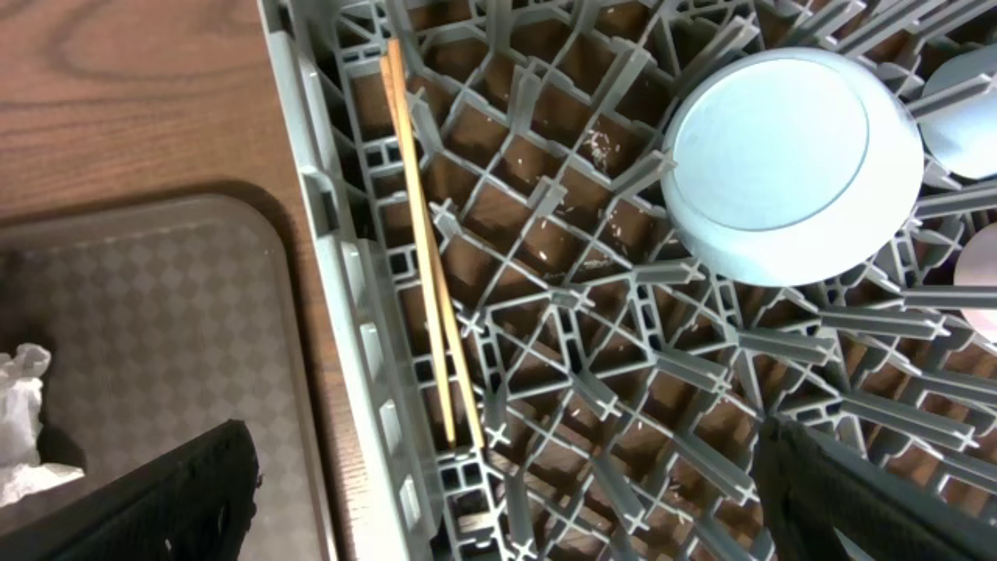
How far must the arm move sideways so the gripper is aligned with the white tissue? 27.9 cm to the left
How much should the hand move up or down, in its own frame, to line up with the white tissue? 16.2 cm down
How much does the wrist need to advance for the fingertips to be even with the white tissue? 15.0 cm
